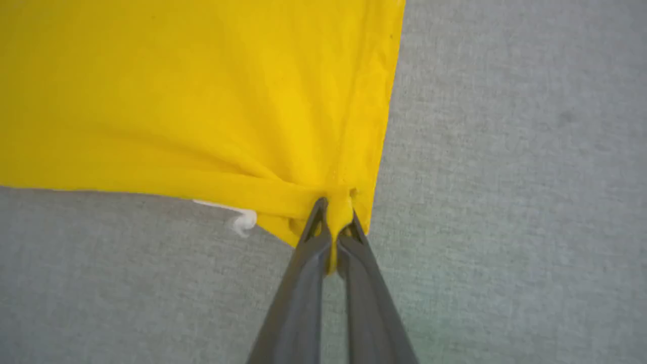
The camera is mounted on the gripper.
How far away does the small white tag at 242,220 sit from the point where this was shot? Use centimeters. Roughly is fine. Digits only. 11
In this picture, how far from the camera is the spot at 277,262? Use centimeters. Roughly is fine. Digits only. 11
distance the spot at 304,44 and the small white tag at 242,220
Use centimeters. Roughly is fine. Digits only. 10
